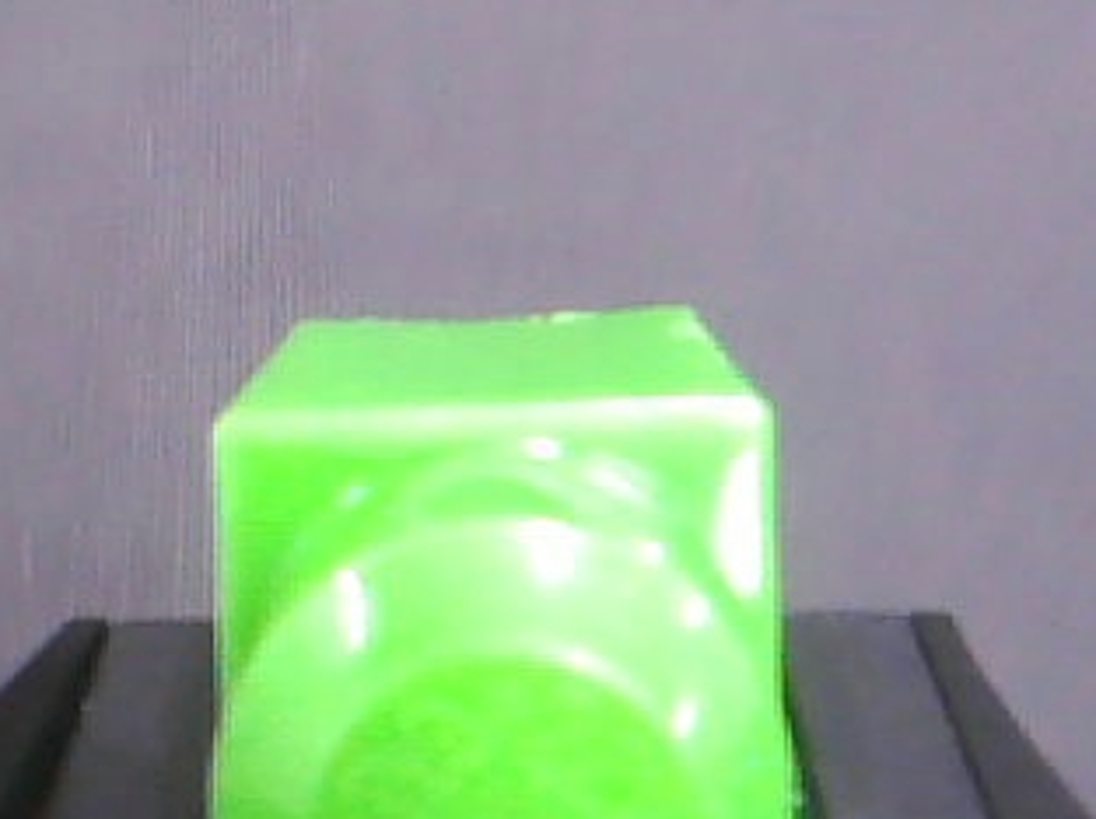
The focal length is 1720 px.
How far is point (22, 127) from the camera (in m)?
0.392
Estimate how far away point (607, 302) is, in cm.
38.4
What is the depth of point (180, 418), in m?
0.352
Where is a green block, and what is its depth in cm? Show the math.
Pixel: (505, 789)
Edges: (222, 733), (786, 733)
Size in pixels = 786 - 222 = 564 px
Actual size: about 2.9 cm
Distance from the camera = focal length * actual size / size in pixels = 1720 * 2.9 / 564 = 8.8 cm
